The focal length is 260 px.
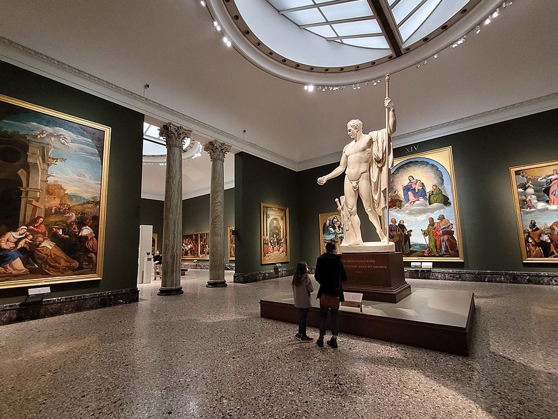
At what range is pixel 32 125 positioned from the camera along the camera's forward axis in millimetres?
5735

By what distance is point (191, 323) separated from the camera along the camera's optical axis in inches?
181

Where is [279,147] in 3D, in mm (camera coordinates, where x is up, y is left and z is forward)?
(3049, -24, 12852)

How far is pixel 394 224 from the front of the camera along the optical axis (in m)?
10.8

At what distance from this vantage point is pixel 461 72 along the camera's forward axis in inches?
335

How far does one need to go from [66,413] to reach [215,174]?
842 cm

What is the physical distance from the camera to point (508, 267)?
28.4 feet

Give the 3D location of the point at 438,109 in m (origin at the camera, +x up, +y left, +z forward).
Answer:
(3.77, -5.99, 9.90)

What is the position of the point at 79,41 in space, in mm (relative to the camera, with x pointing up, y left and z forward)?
(3975, 4726, 6156)

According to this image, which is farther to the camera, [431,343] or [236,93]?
[236,93]

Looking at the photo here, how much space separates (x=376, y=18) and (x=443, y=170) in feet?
19.8

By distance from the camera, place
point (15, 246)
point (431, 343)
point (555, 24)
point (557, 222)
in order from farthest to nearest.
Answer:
point (557, 222)
point (555, 24)
point (15, 246)
point (431, 343)

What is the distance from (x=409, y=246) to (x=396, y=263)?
5687 mm

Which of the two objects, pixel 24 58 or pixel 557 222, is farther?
pixel 557 222

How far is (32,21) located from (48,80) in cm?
117

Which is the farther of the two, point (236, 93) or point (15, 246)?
point (236, 93)

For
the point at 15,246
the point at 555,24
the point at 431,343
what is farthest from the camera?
the point at 555,24

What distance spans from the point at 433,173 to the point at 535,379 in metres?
9.27

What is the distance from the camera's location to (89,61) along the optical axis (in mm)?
6596

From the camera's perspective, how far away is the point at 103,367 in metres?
2.85

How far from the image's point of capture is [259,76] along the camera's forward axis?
880cm

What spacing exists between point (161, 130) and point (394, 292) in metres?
8.28

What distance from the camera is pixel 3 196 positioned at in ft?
17.0
